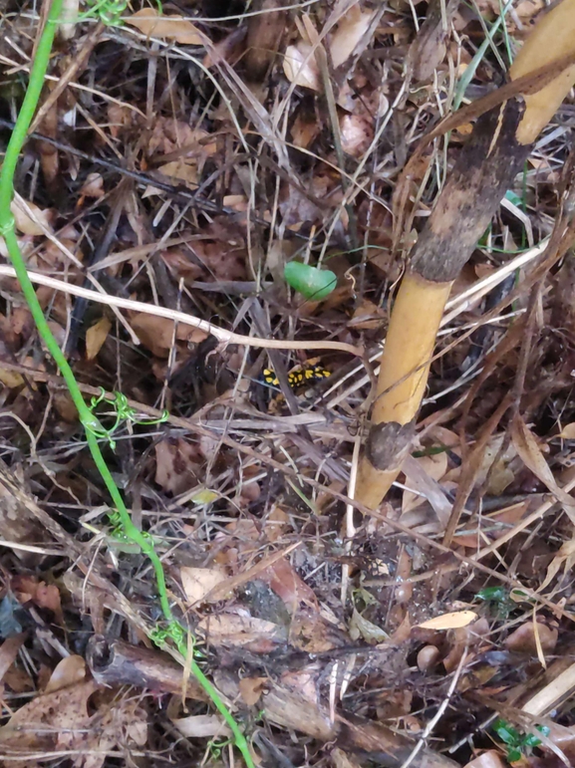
Estimate the distance that separates the spot at pixel [76, 273] and the decaying leaf at pixel [337, 48]. Use cm. A rough figure will do. 23 cm.
I need the actual distance from the green leaf at pixel [310, 280] to the brown dead leaf at pixel [239, 630], not the on-screen one. Use cm. A rough figure will do. 24 cm.
How far away does the decaying leaf at pixel [337, 48] sit from the point where this was shot? Use cm. A rough figure will do. 47 cm.
What's the camera's distance to the brown dead leaf at pixel [239, 630]? Use cm. A rough figure will do. 49 cm.
I'd like the distance from the camera to the green leaf at pixel [310, 280]. Use cm. A rough figure will do. 46 cm.
How far off is the spot at pixel [76, 273] from whoever took this picture? Use cm. A rough figure will do. 47 cm.
